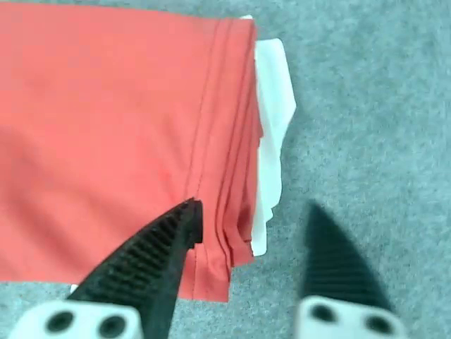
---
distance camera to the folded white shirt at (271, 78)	0.189 metres.
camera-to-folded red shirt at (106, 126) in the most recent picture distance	0.168 metres.
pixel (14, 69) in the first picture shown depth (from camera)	0.169 metres.
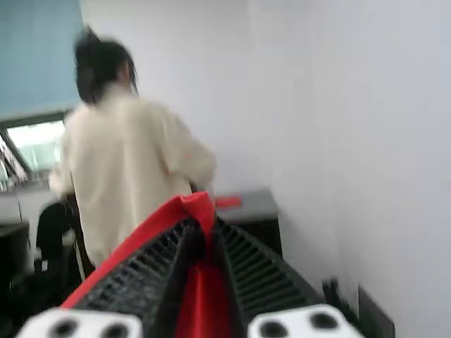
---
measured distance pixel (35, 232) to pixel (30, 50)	1.181 metres.
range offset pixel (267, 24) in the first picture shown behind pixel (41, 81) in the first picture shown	0.037 metres.
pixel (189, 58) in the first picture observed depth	0.166 metres.
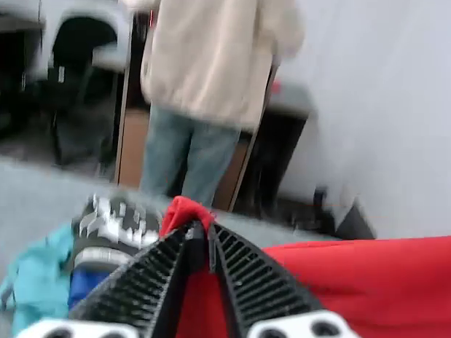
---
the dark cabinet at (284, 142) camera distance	1.740 metres.
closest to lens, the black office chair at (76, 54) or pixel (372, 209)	Pixel (372, 209).
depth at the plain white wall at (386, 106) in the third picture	1.564 metres.
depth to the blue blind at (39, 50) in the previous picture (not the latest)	1.954 metres.
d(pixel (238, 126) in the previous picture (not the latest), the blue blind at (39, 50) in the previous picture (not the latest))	1.309 metres.
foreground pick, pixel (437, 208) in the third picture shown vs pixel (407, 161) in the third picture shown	Pixel (437, 208) in the third picture shown.
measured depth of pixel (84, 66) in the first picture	0.167 metres.
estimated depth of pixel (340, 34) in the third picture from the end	0.207 metres.
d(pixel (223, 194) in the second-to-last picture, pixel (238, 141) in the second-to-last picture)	0.315 metres.
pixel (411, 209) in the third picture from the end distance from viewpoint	0.227 metres.
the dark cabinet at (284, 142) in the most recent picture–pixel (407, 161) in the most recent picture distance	0.583 metres.
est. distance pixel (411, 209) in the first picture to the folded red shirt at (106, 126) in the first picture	0.210 metres.
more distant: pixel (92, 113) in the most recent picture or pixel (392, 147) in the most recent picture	Pixel (92, 113) in the most recent picture.
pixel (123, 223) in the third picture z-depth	0.455 metres.
